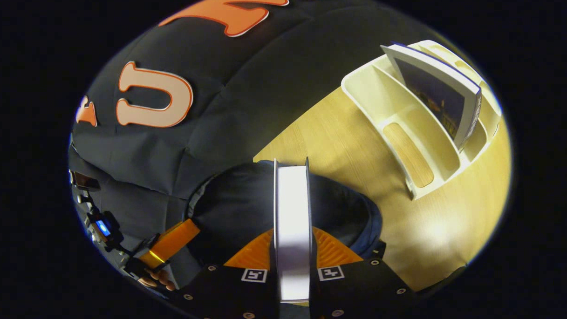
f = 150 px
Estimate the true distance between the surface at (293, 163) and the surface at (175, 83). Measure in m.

approx 0.492 m

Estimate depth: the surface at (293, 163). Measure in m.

The surface at (293, 163) sits about 0.539 m away.

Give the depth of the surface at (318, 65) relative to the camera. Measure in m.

0.371 m, roughly.

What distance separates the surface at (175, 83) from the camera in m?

It's 0.279 m away.

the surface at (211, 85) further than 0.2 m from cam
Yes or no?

yes

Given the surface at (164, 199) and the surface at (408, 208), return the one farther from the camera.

The more distant is the surface at (164, 199).

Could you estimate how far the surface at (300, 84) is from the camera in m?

0.436 m.

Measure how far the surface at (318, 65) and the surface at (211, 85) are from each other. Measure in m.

Around 0.322 m.

